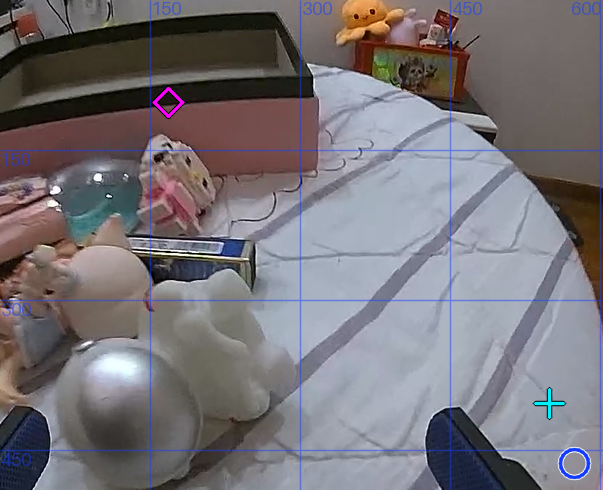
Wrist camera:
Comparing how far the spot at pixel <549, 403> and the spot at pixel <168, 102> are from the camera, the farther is the spot at pixel <168, 102>.
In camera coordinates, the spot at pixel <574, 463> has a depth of 12.5 cm.
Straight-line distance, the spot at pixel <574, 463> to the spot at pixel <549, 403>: 2.6 cm.
